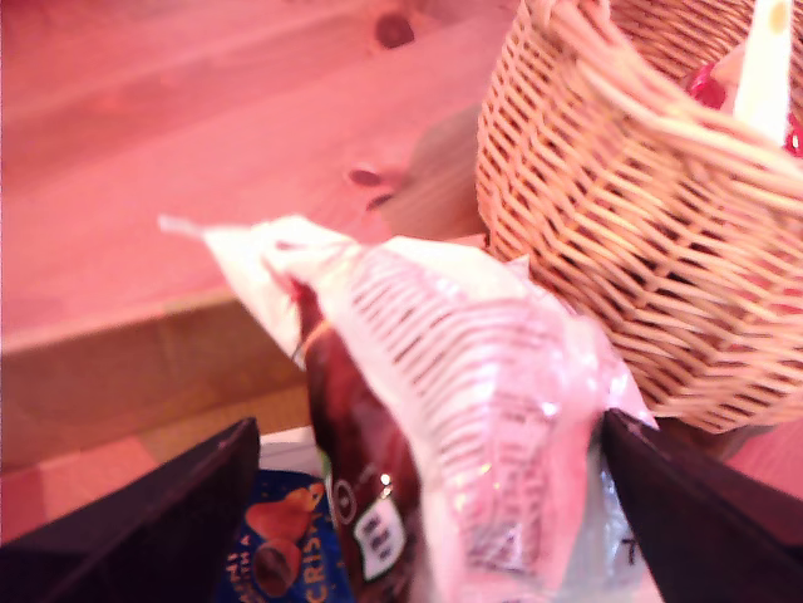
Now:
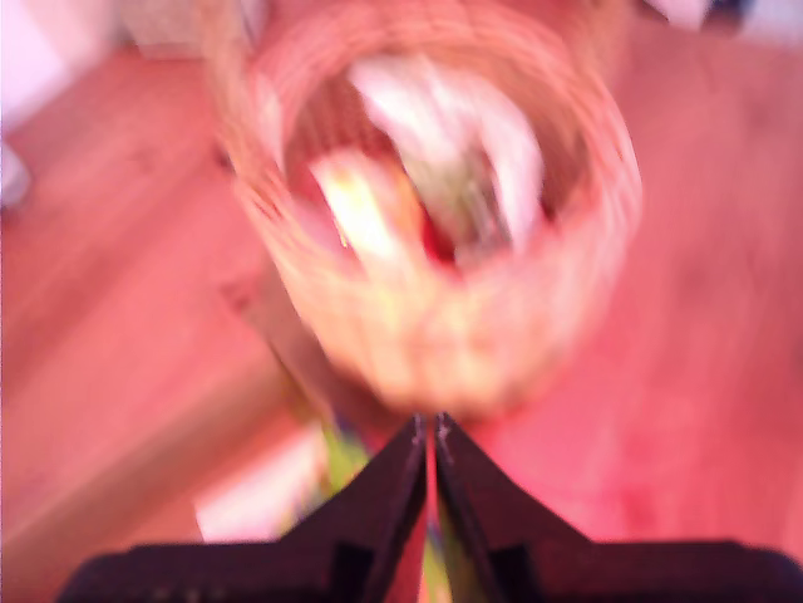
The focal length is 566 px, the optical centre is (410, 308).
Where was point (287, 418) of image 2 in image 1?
hidden
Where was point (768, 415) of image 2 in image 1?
out of view
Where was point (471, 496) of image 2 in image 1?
on the gripper
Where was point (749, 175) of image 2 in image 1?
out of view
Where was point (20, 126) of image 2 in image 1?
out of view
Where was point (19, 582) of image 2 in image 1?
out of view
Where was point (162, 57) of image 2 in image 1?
out of view
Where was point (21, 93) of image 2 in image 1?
out of view
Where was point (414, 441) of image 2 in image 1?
on the gripper
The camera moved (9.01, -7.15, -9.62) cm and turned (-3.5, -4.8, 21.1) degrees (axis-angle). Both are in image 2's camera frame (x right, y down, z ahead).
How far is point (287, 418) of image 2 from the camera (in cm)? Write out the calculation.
In image 1: hidden, so can't triangulate
Depth by eye ~ 32.8 cm
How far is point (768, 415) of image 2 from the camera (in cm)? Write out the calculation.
In image 1: out of view, so can't triangulate
Depth by eye ~ 30.4 cm
